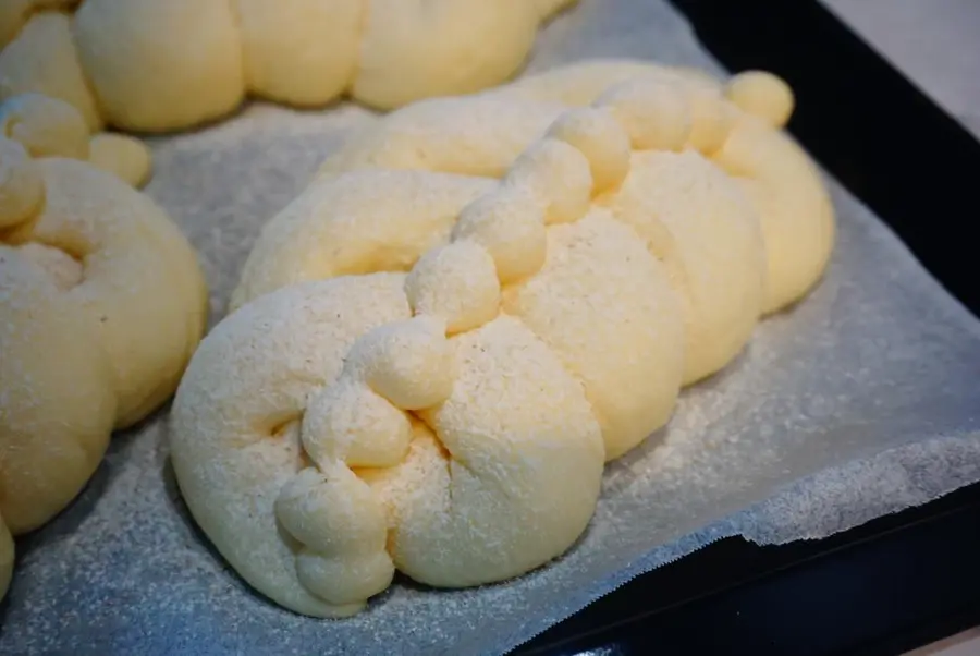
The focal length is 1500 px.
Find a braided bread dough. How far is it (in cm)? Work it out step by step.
Location: (481, 326)
Edges: (209, 533), (786, 108)
Apparent span = sqrt((786 - 209)^2 + (533 - 108)^2) = 717 px
True span ≈ 25.0 cm
Distance = focal length * true span / apparent span = 1500 * 25.0 / 717 = 52.3 cm
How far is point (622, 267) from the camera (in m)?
0.536
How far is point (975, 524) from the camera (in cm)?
53.3
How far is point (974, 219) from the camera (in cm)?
66.5
